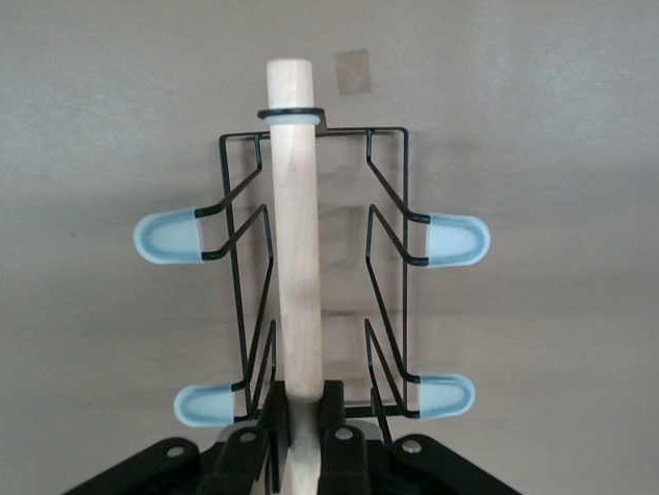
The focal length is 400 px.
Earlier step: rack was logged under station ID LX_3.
(1) how far is the point at 298,258 from the spot at pixel 325,107 in real life
Answer in a sentence.
Solution: It's about 0.20 m.
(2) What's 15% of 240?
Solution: 36
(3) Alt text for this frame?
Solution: A pale wooden dowel stands in front of a black wire rack with light blue tips, against a plain beige-grey background.
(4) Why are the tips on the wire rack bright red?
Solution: They aren't red, the tips are a translucent light blue.
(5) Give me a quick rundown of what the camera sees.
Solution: A light wooden stick runs up the middle, passing through a loop at the top of a black wire frame with four blue-covered ends. Black gripper parts with screws show along the bottom edge. The background is a plain greyish-beige surface with a small tan square near the top.
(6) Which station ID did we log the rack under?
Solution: LX_3
